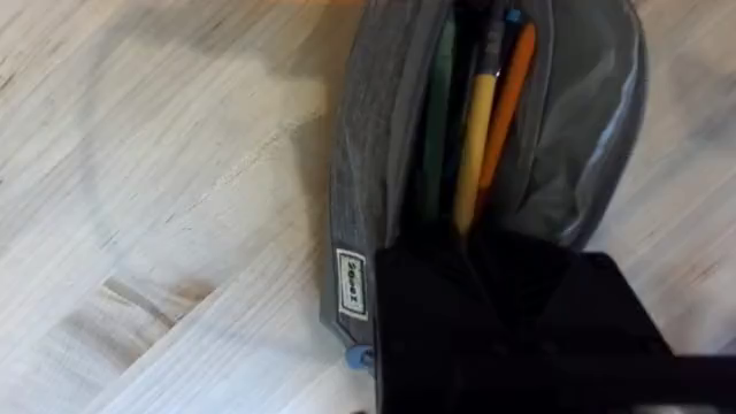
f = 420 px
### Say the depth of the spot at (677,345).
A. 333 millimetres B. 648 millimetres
A

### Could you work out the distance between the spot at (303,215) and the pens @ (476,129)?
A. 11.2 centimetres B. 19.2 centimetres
A

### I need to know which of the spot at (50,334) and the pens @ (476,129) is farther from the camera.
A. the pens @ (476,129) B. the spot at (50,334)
B

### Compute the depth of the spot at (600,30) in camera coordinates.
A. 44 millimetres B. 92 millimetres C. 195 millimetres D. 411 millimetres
C

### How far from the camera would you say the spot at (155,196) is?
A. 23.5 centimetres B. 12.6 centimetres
A

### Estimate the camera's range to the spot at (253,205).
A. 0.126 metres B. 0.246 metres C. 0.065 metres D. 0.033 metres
B

